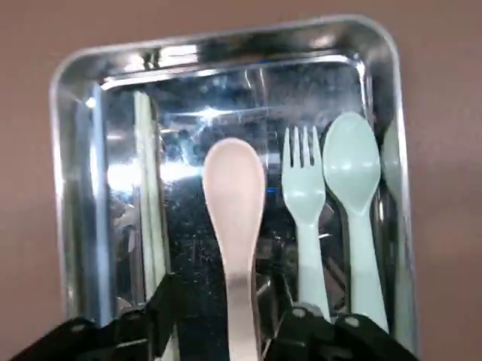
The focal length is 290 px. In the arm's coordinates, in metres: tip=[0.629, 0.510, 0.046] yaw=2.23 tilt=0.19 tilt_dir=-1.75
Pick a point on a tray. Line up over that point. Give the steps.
Tray: at (225, 34)
Going straight down, the gripper lands at: (229, 278)
Offset right in the image ~ -0.001 m
Offset up in the image ~ 0.139 m
Image right, in the arm's axes = (cos(yaw), sin(yaw)) = (cos(2.23), sin(2.23)) = (-0.612, 0.790)
Image up, in the arm's axes = (-sin(yaw), cos(yaw)) = (-0.790, -0.612)
Move = offset right * image right + offset up * image up = -0.001 * (-0.612, 0.790) + 0.139 * (-0.790, -0.612) = (-0.109, -0.086) m
Goal = tip + move = (0.629, 0.510) + (-0.109, -0.086) = (0.520, 0.424) m
Distance to move = sqrt((-0.109)**2 + (-0.086)**2) = 0.139 m
Lined up already (within 0.02 m)? 0.139 >= 0.02, so no
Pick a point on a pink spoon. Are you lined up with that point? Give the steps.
Pink spoon: at (234, 195)
Going straight down, the gripper lands at: (229, 278)
Offset right in the image ~ 0.003 m
Offset up in the image ~ 0.046 m
Image right, in the arm's axes = (cos(yaw), sin(yaw)) = (cos(2.23), sin(2.23)) = (-0.612, 0.790)
Image up, in the arm's axes = (-sin(yaw), cos(yaw)) = (-0.790, -0.612)
Move = offset right * image right + offset up * image up = 0.003 * (-0.612, 0.790) + 0.046 * (-0.790, -0.612) = (-0.038, -0.026) m
Goal = tip + move = (0.629, 0.510) + (-0.038, -0.026) = (0.591, 0.484) m
Distance to move = sqrt((-0.038)**2 + (-0.026)**2) = 0.046 m
Lined up (within 0.02 m)? 0.046 >= 0.02, so no
